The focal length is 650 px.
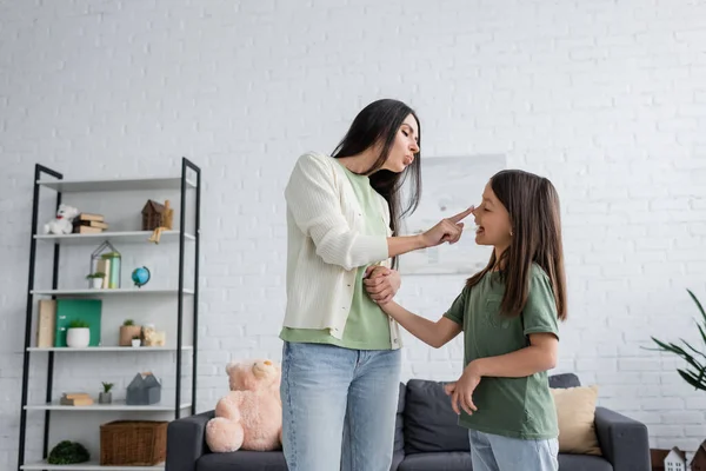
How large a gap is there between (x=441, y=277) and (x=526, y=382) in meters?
2.24

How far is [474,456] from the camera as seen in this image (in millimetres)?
1519

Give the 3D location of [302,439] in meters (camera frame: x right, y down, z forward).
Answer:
(-0.11, 0.44, 1.40)

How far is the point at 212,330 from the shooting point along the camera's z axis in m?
3.79

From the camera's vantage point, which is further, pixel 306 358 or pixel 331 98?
pixel 331 98

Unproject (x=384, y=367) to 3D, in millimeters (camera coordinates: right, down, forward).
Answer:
(74, 313, 1538)

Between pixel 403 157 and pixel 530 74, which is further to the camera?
pixel 530 74

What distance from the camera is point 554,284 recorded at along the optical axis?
1502mm

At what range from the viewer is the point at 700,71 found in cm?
365

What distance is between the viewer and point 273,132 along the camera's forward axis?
12.8 ft

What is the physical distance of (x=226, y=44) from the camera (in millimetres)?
4035

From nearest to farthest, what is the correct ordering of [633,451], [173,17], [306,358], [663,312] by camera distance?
[306,358] < [633,451] < [663,312] < [173,17]

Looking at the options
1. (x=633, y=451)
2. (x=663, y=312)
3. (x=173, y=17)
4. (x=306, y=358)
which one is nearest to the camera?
(x=306, y=358)

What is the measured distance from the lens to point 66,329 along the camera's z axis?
373 centimetres

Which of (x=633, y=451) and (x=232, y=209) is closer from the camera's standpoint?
(x=633, y=451)

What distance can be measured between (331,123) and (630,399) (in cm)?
226

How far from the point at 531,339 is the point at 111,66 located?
3567 millimetres

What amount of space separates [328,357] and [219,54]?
3.06m

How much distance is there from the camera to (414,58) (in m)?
3.86

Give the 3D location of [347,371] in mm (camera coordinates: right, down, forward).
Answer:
(-12, 305, 1457)

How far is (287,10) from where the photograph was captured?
400 centimetres

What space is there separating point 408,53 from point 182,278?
73.1 inches

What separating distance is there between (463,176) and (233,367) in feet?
5.38
